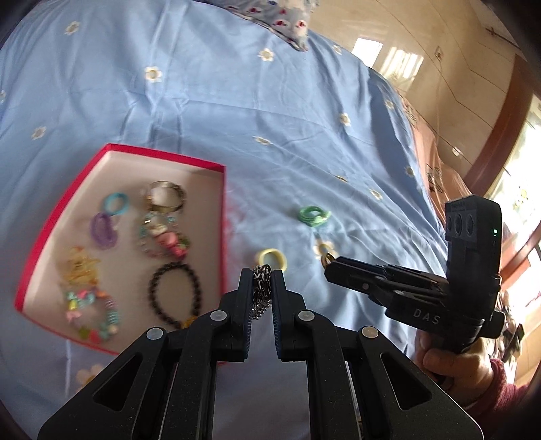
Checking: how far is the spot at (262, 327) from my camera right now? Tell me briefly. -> In camera coordinates, the spot at (262, 327) has a depth of 7.4 inches.
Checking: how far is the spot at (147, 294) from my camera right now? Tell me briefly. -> In camera coordinates, the spot at (147, 294) has a depth of 6.8 inches.
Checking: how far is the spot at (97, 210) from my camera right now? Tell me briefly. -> In camera coordinates, the spot at (97, 210) has a depth of 8.1 inches.
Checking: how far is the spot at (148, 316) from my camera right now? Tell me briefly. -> In camera coordinates, the spot at (148, 316) has a depth of 6.3 inches.
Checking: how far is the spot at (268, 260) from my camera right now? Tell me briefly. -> In camera coordinates, the spot at (268, 260) has a depth of 9.9 inches.
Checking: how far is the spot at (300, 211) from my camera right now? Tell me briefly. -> In camera coordinates, the spot at (300, 211) has a depth of 13.6 inches.
